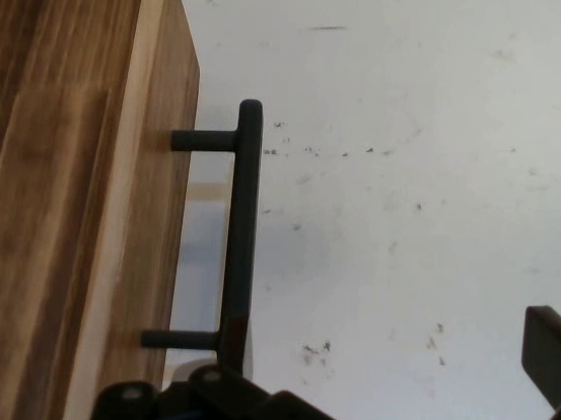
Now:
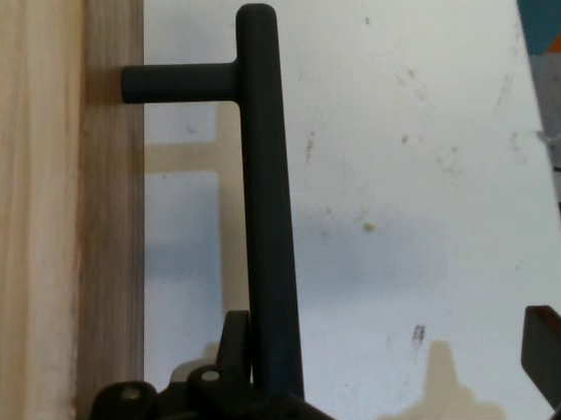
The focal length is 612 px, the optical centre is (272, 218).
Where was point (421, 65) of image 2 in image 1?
out of view
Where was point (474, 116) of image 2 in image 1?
out of view
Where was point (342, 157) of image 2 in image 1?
out of view
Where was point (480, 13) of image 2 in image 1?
out of view
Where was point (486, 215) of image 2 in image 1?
out of view
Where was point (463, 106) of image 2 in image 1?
out of view
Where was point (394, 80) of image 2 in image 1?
out of view
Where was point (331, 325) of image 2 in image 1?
out of view
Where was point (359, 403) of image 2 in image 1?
out of view
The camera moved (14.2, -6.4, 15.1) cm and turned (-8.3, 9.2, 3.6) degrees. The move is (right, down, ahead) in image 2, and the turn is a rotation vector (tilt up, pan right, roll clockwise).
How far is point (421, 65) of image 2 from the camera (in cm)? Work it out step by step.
Same point in image 1: out of view, so can't triangulate
Depth by eye ≈ 30.1 cm
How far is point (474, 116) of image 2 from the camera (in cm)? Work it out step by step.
Same point in image 1: out of view, so can't triangulate
Depth by eye ≈ 29.3 cm
